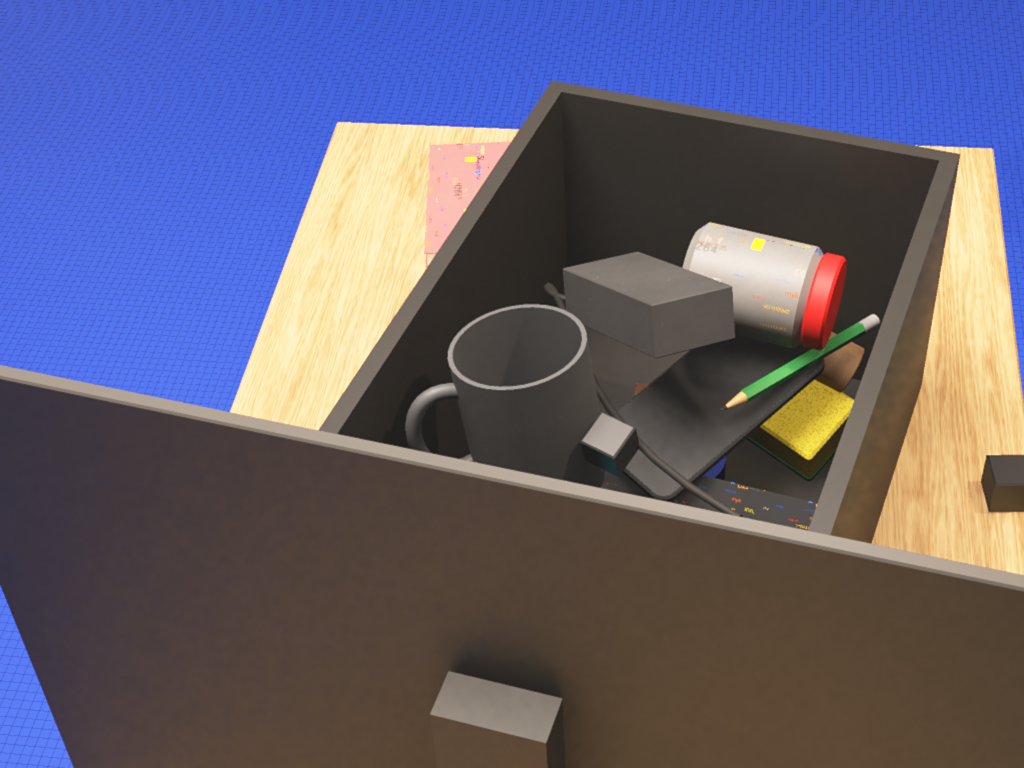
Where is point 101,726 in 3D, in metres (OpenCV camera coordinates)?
(-0.226, 0.189, 0.916)

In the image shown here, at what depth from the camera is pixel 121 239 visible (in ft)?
9.486

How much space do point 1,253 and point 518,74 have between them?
1026mm

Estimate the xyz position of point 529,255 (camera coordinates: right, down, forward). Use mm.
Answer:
(13, -96, 1236)

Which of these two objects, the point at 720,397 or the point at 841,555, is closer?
the point at 841,555

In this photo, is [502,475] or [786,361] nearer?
[502,475]

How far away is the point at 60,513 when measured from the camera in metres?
0.786

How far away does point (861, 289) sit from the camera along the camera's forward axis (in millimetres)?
1236

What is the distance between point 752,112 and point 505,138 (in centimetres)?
160.9

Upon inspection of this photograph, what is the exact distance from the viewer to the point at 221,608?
2.615 ft

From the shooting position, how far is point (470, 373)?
41.59 inches

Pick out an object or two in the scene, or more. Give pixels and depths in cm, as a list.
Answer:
- pencil (803, 362): 114.3 cm
- cube (610, 444): 101.1 cm

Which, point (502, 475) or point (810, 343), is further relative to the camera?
point (810, 343)

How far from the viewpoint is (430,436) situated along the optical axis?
112.2 cm

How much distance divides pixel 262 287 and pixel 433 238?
139.3cm

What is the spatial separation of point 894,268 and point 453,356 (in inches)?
14.64

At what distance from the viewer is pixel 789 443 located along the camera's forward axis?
119.4cm

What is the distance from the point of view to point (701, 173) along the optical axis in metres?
1.221
